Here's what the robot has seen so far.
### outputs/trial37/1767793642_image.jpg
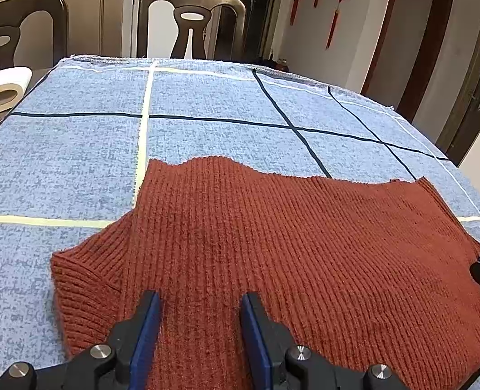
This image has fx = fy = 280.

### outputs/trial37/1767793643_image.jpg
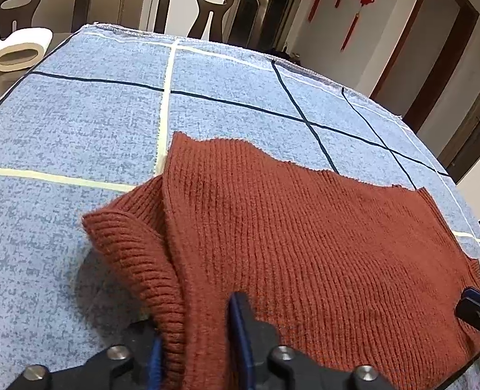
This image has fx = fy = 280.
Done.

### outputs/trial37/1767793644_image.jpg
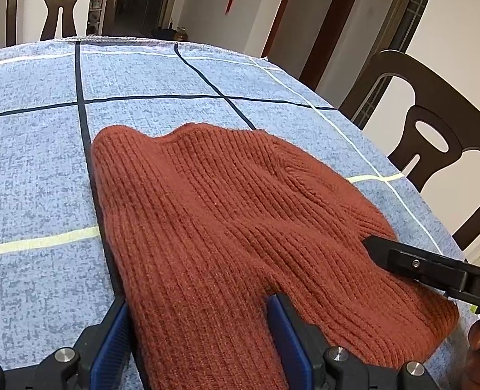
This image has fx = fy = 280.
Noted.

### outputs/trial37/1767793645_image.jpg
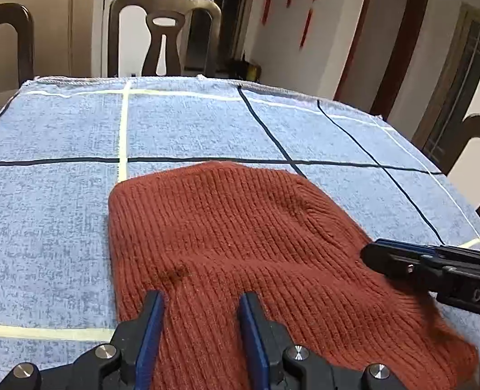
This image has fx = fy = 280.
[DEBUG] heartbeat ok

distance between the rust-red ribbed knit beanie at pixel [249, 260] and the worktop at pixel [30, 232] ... 0.141 meters
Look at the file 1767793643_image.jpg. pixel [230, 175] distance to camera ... 0.181 meters
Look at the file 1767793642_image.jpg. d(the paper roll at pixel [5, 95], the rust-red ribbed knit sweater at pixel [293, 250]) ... 0.397 meters
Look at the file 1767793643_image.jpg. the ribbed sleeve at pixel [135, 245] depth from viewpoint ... 0.105 meters
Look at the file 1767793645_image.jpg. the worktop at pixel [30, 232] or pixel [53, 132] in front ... The worktop at pixel [30, 232]
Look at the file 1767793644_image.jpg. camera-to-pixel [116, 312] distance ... 0.093 meters
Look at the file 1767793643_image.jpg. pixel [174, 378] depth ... 0.078 meters
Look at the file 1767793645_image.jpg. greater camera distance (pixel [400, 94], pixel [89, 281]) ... Pixel [400, 94]
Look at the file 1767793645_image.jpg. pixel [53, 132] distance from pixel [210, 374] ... 0.266 meters
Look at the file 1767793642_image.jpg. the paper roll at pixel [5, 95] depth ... 0.262 meters
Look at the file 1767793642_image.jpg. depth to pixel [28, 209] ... 0.146 meters
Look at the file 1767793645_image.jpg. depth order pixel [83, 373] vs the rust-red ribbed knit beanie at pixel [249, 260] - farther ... The rust-red ribbed knit beanie at pixel [249, 260]
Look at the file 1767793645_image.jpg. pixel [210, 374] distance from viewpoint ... 0.089 meters
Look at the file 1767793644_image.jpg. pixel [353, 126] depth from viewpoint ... 0.412 meters
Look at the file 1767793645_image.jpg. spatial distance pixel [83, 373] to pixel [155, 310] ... 0.042 meters
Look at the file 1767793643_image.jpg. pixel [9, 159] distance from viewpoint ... 0.143 meters
